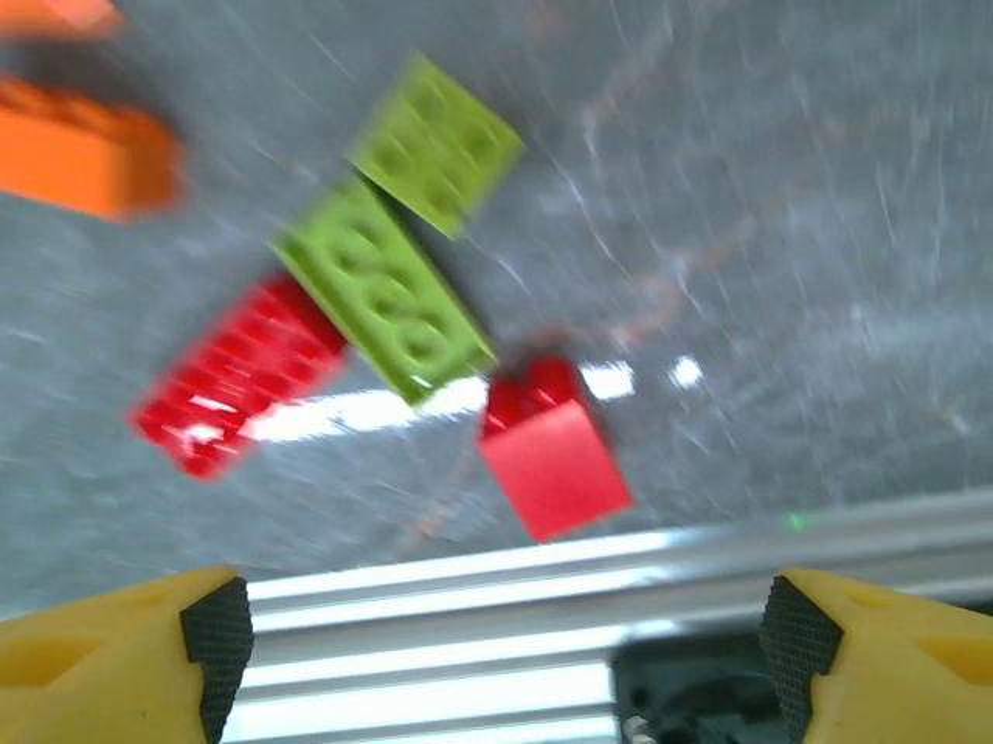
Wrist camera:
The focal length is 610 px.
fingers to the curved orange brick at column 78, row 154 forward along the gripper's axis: 8 centimetres
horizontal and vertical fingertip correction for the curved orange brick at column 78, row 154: left 10 centimetres / up 6 centimetres
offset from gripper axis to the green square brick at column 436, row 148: left 2 centimetres / up 6 centimetres
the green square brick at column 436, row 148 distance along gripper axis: 9 centimetres
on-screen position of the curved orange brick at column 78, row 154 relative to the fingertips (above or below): above
